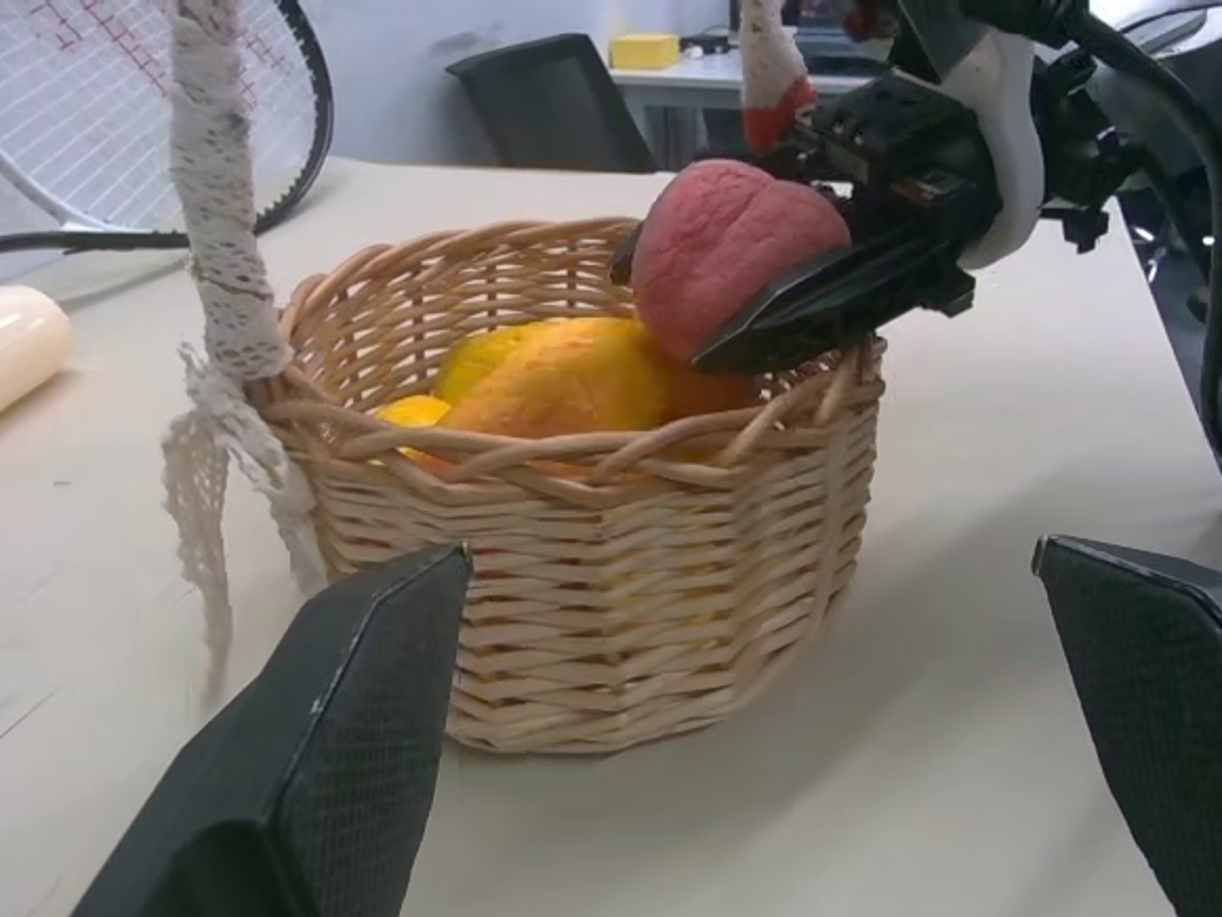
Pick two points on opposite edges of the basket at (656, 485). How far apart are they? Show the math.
Real size ≈ 14.6 cm
Opposite edges: (312, 485), (869, 485)
Size in pixels = 869 - 312 = 557 px
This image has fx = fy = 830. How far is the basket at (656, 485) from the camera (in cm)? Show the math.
Distance = focal length * real size / size in pixels = 830 * 14.6 / 557 = 21.8 cm
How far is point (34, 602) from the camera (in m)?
0.325
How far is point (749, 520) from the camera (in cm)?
20.2
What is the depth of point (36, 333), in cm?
48.3
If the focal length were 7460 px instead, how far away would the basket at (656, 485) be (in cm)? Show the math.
Distance = focal length * real size / size in pixels = 7460 * 14.6 / 557 = 195.5 cm
